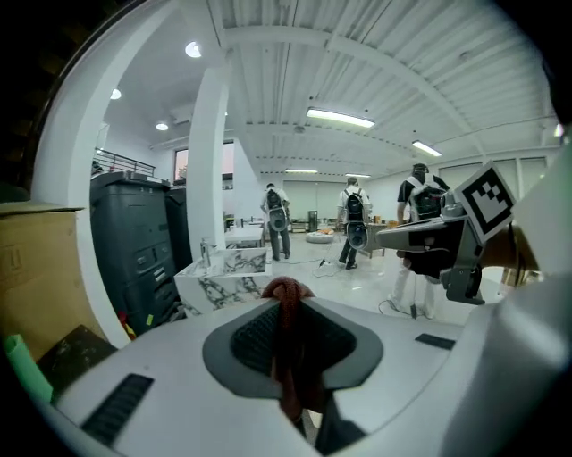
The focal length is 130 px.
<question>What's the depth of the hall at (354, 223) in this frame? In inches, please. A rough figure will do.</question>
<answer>around 84 inches</answer>
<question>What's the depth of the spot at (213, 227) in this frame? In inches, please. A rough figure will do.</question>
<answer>around 39 inches</answer>
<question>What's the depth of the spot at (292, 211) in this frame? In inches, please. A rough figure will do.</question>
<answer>around 242 inches</answer>
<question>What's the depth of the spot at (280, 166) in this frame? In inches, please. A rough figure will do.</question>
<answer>around 193 inches</answer>
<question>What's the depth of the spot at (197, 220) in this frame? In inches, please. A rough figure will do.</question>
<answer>around 38 inches</answer>
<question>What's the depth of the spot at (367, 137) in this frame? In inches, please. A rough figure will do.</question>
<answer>around 104 inches</answer>
